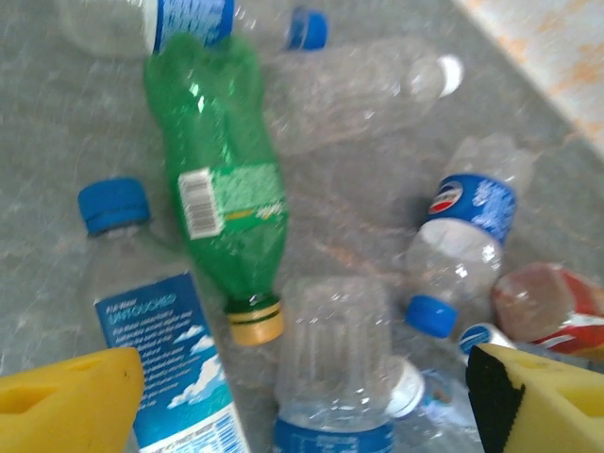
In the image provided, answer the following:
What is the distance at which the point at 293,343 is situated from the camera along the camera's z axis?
0.627 ft

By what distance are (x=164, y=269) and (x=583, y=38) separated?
477 millimetres

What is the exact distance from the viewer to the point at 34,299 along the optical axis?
18.5 cm

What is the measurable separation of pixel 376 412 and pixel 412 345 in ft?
0.319

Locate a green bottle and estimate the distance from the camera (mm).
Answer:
(222,180), 177 mm

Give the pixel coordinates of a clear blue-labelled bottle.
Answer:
[335,359]

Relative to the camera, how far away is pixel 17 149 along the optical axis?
0.644 feet

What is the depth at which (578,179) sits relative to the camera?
40.4 centimetres

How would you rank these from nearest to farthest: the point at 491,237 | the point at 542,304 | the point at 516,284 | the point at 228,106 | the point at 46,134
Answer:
the point at 228,106, the point at 46,134, the point at 491,237, the point at 542,304, the point at 516,284

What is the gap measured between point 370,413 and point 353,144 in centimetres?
18.8

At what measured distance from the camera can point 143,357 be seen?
150 millimetres

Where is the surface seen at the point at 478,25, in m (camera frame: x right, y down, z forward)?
(0.192, -0.215, 0.391)

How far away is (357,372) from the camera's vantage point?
18.6cm

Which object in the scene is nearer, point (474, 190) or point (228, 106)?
point (228, 106)

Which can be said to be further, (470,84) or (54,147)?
(470,84)

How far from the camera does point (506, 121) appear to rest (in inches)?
14.68

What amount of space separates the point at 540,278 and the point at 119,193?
29.3 centimetres

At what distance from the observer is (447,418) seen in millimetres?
257

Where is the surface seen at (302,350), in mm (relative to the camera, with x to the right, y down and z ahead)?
(3, 63, 189)
